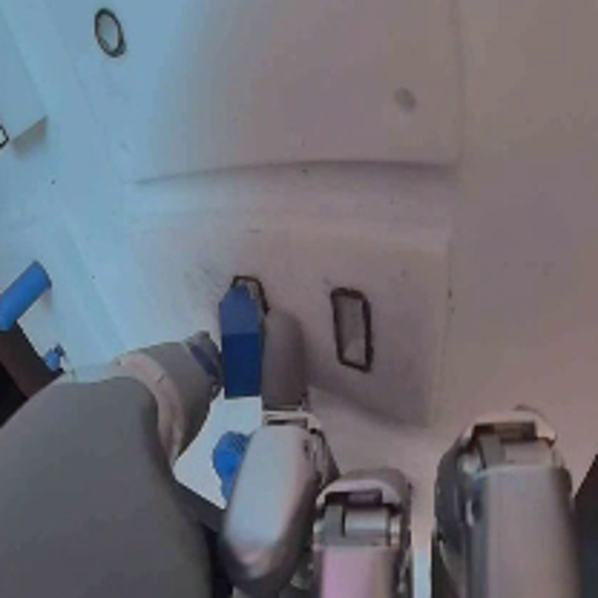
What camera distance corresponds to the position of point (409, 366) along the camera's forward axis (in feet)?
0.38

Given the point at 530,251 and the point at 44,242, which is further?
the point at 44,242

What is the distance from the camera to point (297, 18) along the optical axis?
84 millimetres

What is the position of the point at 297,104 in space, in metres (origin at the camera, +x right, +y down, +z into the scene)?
(0.001, -0.037, 0.094)

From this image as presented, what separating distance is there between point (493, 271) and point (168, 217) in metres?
0.11

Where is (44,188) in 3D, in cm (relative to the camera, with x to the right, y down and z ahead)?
(-12.6, -5.3, 17.7)

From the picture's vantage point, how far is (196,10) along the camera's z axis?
93 millimetres

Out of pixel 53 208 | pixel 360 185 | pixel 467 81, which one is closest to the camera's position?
pixel 467 81

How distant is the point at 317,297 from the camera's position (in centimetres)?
12.2

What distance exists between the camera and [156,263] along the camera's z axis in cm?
15.7

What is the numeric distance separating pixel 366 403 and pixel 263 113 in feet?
0.26

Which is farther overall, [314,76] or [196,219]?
[196,219]

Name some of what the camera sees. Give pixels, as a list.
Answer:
- small blue peg (240, 346)

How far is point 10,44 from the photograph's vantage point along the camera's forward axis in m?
0.13

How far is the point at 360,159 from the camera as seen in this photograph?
0.09 metres

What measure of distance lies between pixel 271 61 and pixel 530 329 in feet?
0.27

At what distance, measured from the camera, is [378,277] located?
108mm

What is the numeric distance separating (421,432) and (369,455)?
0.03 m
